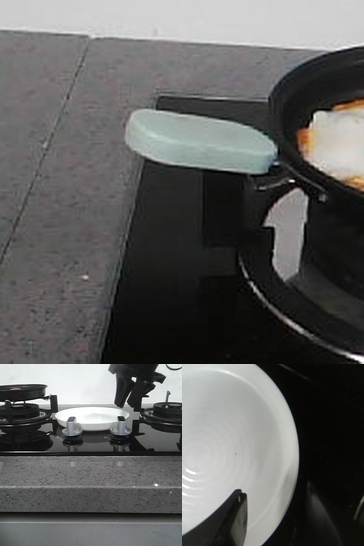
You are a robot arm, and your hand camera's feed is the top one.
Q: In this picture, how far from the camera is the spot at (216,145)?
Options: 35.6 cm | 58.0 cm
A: 35.6 cm
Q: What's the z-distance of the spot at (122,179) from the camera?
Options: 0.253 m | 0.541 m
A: 0.541 m
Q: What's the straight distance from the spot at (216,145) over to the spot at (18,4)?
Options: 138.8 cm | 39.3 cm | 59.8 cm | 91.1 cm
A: 39.3 cm
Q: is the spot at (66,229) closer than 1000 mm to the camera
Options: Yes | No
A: Yes
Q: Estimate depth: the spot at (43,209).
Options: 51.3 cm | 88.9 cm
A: 51.3 cm
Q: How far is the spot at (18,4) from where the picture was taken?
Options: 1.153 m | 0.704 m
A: 0.704 m
